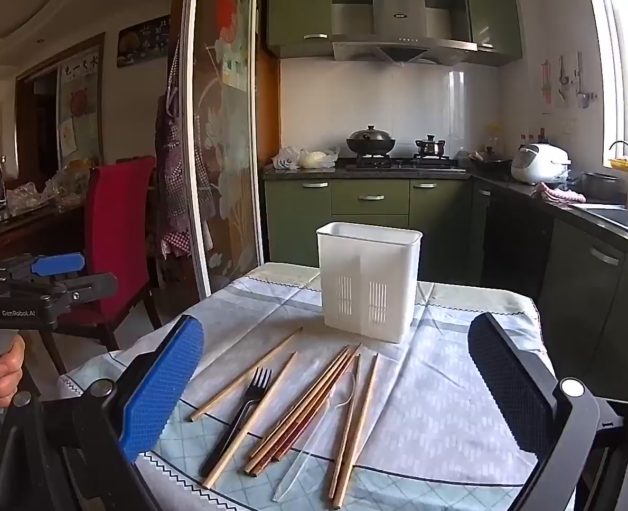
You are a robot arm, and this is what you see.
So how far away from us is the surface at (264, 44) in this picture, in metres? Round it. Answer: about 1.79 m
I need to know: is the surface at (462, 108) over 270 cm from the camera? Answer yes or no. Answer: no
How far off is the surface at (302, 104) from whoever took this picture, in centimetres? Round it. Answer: about 222 cm
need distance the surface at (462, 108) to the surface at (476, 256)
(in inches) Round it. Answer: about 46 in
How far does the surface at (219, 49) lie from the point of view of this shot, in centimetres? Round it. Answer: about 114 cm
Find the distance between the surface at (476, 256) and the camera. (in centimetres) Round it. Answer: about 176 cm
